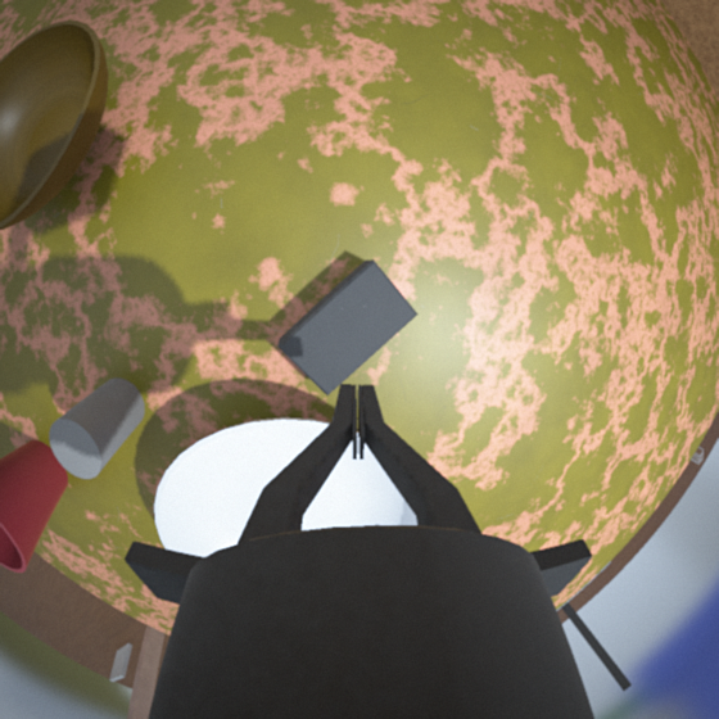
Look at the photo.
The lateral and vertical move bringing the gripper in line with the block at column 347, row 326 is 0.004 m left and 0.012 m up.
Moving straight along its axis, the tool tip reaches the level of the block at column 347, row 326 after 0.046 m.
In the gripper's camera frame, the direction toward the cylinder at column 96, row 428 is down.
